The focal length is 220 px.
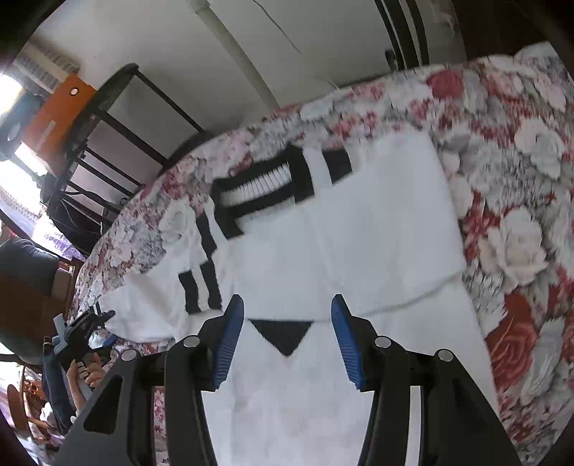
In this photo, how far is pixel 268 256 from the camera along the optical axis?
0.243 m

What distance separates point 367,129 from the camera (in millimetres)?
227

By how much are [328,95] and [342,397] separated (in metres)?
0.383

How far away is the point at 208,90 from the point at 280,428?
2.962ft

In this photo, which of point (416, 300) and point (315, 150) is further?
point (315, 150)

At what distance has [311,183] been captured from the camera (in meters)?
0.240

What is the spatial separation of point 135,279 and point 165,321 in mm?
131

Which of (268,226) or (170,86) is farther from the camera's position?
(170,86)

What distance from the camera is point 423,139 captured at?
0.603 ft

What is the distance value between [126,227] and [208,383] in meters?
0.518

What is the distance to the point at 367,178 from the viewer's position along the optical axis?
8.22 inches

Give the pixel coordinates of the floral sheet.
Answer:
[520, 179]

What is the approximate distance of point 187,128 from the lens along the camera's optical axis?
27.82 inches

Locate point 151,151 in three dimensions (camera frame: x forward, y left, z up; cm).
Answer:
(49.9, 38.8, 26.2)

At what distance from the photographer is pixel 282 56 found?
490 mm

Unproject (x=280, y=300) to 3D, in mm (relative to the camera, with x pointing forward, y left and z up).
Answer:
(218, 7, -58)

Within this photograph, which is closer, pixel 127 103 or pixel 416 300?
pixel 416 300

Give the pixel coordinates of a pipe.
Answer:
[229,47]

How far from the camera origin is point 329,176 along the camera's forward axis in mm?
231
